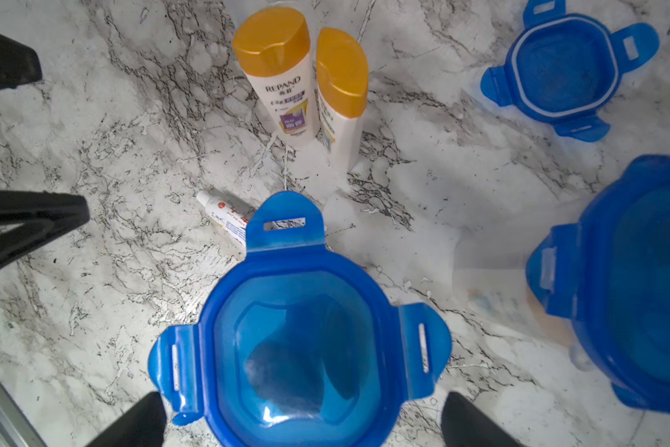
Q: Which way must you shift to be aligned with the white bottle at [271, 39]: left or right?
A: The answer is left.
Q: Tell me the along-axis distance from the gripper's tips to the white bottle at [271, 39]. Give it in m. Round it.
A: That'd be 0.12 m.
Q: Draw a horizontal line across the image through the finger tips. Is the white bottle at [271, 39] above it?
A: Yes.
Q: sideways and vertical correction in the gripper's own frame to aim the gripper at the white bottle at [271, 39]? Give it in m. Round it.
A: You'd move 0.02 m left and 0.11 m up.
